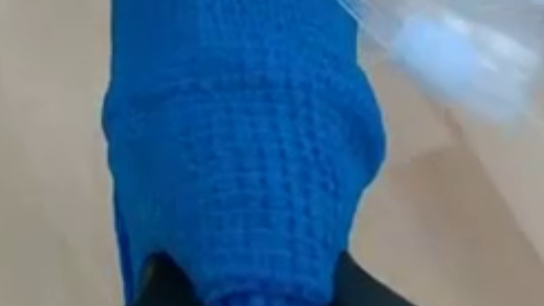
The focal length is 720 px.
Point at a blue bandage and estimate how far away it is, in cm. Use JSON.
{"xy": [238, 137], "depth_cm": 9.9}
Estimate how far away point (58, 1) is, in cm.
30.3
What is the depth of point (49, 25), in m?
0.30
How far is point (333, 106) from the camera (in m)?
0.11
